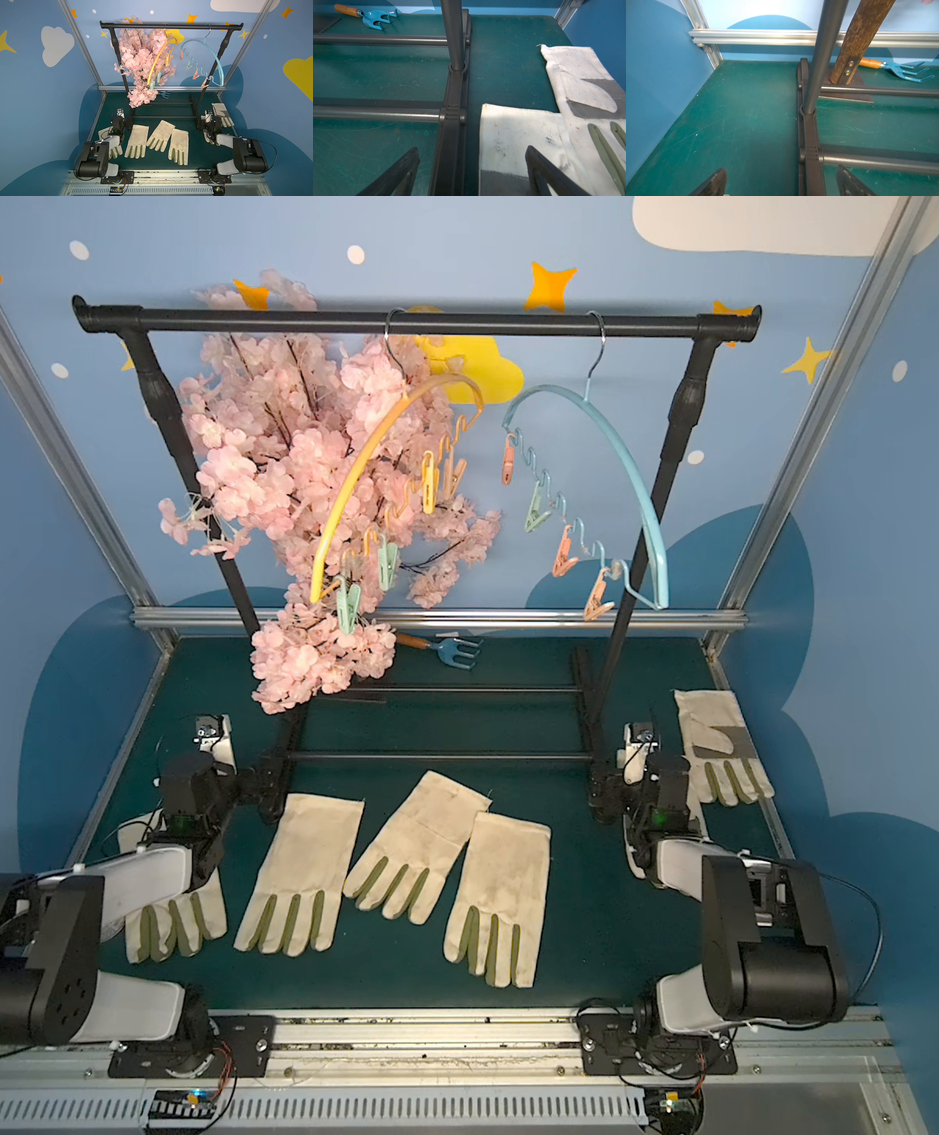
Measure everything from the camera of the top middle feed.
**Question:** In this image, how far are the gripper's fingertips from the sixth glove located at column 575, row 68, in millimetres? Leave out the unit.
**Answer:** 274

